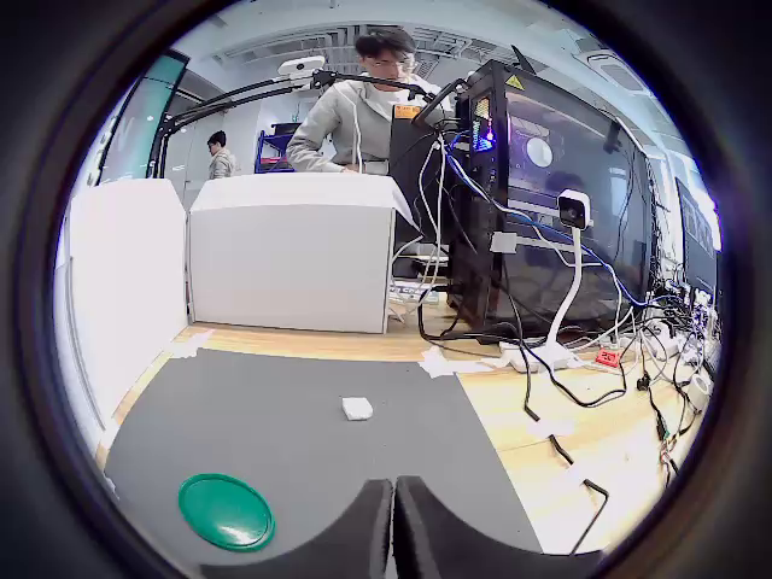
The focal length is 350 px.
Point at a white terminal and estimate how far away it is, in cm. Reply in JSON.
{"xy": [356, 409], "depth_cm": 32.1}
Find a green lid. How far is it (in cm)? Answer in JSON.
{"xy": [226, 510], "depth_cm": 15.8}
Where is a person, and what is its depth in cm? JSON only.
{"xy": [363, 109], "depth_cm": 82.1}
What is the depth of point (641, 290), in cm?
54.2
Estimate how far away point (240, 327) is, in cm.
50.8
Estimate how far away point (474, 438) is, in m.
0.287
